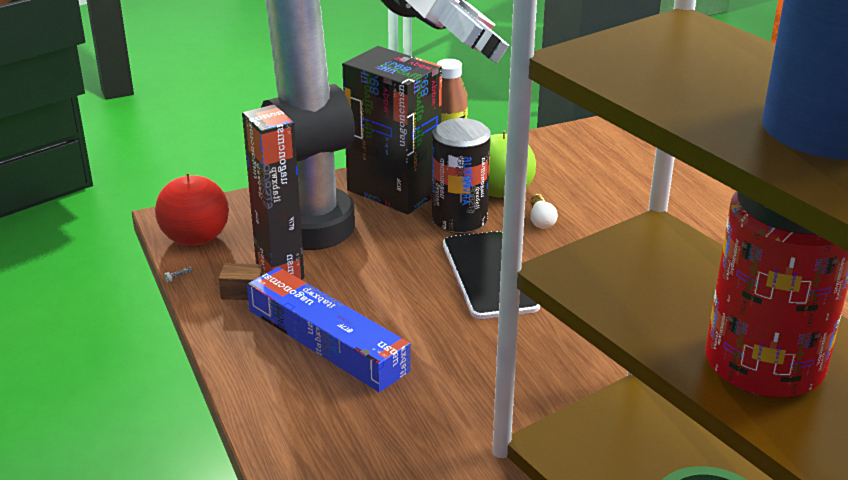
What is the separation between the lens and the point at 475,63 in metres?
3.624

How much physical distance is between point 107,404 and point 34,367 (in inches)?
8.26

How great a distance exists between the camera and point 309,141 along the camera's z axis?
1242 mm

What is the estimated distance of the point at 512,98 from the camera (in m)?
0.837

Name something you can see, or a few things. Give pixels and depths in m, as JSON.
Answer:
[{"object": "bulb", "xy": [542, 212], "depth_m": 1.332}, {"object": "phone", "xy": [481, 273], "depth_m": 1.258}]

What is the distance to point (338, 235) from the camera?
4.301 feet

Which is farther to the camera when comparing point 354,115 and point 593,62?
point 354,115

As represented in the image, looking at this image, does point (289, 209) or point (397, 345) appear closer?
point (397, 345)

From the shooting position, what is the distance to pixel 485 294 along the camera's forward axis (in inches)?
48.22

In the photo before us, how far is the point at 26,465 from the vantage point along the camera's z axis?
2105 millimetres

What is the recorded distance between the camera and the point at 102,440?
2.162m

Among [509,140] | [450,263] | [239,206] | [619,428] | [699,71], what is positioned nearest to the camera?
[699,71]

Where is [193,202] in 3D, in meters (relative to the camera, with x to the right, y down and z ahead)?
(-0.257, -0.042, 1.273)

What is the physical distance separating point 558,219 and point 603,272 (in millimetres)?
454

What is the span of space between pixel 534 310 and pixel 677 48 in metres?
0.436

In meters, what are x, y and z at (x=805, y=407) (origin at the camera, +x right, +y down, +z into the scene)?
(0.261, 0.115, 0.782)

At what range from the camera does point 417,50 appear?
3710mm

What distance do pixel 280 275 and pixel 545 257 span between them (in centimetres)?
36.7
